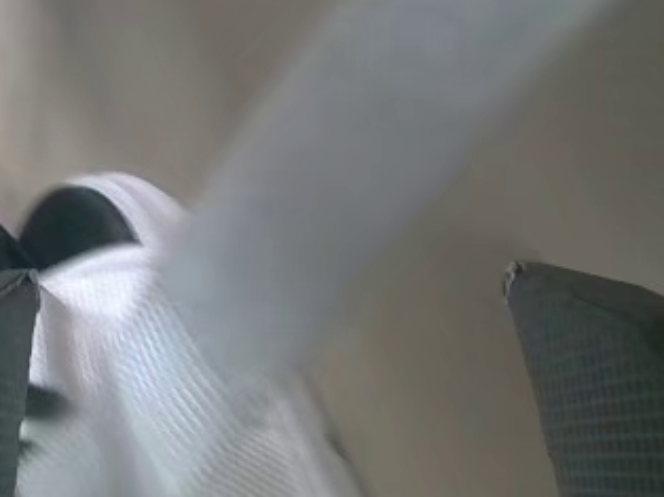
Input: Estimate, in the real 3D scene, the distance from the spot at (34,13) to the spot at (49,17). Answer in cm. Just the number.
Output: 1.3
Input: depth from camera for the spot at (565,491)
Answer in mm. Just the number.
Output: 94
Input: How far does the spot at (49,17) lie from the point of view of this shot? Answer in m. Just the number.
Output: 0.266
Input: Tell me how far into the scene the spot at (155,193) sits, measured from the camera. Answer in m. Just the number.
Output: 0.200
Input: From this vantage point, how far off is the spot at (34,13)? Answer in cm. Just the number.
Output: 27.4
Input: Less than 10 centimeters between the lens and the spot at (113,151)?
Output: No
